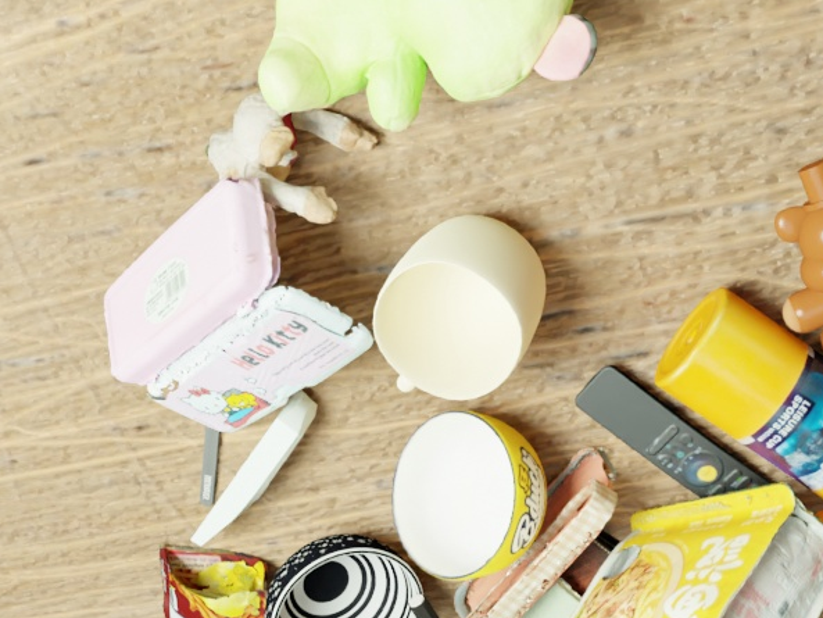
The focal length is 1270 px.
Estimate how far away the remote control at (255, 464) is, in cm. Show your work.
Edge pixels: (309, 394), (200, 546)
Actual size across the view ~ 13.8 cm
Size in pixels = sqrt((309 - 200)**2 + (546 - 394)**2) = 187 px
Distance from the camera = focal length * actual size / size in pixels = 1270 * 13.8 / 187 = 93.7 cm
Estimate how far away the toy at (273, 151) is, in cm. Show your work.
Edge pixels: (208, 141), (337, 205)
Actual size across the view ~ 9.1 cm
Size in pixels = sqrt((337 - 208)**2 + (205 - 141)**2) = 144 px
Distance from the camera = focal length * actual size / size in pixels = 1270 * 9.1 / 144 = 80.3 cm
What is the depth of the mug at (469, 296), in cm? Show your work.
Edge pixels: (458, 215), (458, 400)
Actual size across the view ~ 11.9 cm
Size in pixels = 400 - 215 = 185 px
Distance from the camera = focal length * actual size / size in pixels = 1270 * 11.9 / 185 = 81.7 cm
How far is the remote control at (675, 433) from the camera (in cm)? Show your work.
Edge pixels: (590, 379), (738, 490)
Actual size across the view ~ 12.9 cm
Size in pixels = sqrt((738 - 590)**2 + (490 - 379)**2) = 185 px
Distance from the camera = focal length * actual size / size in pixels = 1270 * 12.9 / 185 = 88.6 cm
